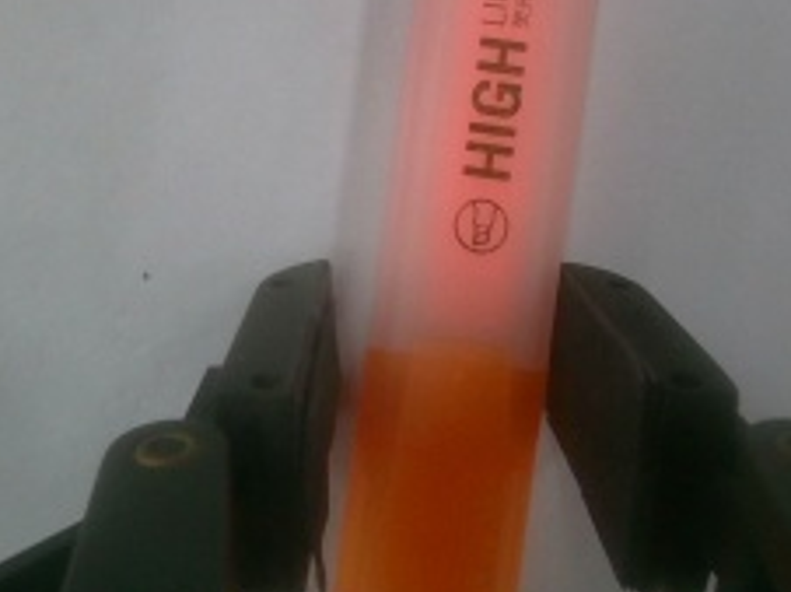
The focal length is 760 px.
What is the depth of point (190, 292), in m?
0.110
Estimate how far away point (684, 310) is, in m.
0.109
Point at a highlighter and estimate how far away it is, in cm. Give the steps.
Location: (449, 397)
Endpoints: (381, 245), (558, 268)
Size in pixels = √((558 − 381)² + (268 − 245)²) = 178 px
Actual size ≈ 2.0 cm
Distance from the camera = focal length × actual size / size in pixels = 760 × 2.0 / 178 = 8.5 cm
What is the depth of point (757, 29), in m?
0.113
